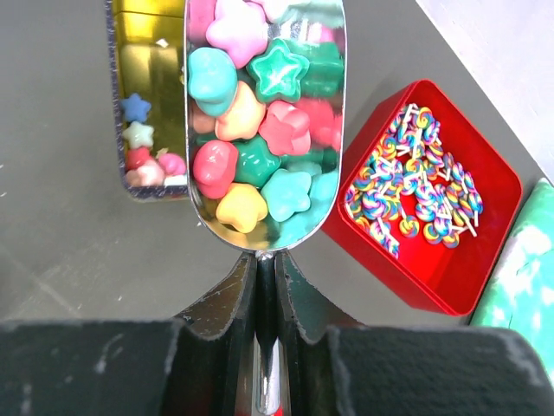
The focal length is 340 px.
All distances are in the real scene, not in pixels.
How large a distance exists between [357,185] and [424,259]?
129 millimetres

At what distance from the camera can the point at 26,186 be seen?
0.26 metres

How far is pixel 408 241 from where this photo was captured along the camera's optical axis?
1.258 ft

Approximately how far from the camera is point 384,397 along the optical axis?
29mm

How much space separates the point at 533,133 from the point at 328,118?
19.39 inches

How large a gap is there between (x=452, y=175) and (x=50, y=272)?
422 mm

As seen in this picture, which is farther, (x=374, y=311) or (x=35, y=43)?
(x=374, y=311)

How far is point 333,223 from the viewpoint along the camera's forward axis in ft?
1.04

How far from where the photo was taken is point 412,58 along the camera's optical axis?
425 millimetres

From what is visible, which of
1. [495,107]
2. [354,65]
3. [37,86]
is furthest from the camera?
[495,107]

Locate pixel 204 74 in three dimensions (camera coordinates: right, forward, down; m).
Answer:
(-0.022, 0.101, -0.041)

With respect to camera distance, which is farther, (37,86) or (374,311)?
(374,311)

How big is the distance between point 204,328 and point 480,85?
0.53 metres

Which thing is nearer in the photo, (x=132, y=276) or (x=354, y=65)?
(x=132, y=276)

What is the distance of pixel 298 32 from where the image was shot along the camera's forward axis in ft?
0.36

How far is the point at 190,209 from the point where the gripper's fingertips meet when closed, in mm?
173

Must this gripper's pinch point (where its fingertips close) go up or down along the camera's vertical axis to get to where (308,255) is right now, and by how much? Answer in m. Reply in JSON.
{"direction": "down", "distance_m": 0.024}

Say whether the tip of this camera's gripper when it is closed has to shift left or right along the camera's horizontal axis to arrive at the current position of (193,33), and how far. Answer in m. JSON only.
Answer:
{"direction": "left", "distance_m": 0.021}

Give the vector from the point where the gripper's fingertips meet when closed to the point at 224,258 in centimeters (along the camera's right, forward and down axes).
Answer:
(-4.4, 16.0, 2.3)

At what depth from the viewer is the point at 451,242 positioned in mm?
399

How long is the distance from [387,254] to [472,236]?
161 millimetres

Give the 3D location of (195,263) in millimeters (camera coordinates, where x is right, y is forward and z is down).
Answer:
(-72, 300, 46)

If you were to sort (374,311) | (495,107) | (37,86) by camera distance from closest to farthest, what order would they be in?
(37,86)
(374,311)
(495,107)

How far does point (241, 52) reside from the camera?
106 mm

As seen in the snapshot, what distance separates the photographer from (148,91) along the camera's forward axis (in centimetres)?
29.1

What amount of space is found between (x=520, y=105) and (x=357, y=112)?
24.8 centimetres

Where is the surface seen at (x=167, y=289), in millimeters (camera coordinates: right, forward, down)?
(-93, 289, 67)
